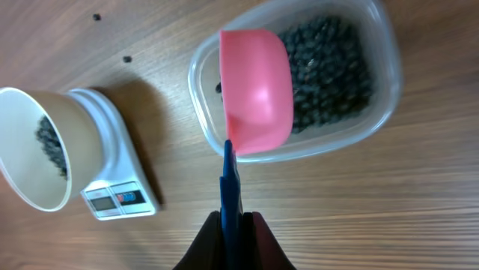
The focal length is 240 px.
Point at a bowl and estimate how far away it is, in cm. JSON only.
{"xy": [43, 188], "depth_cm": 36.3}
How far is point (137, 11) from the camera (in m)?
0.311
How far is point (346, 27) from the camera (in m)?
0.189
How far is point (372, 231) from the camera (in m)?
0.261
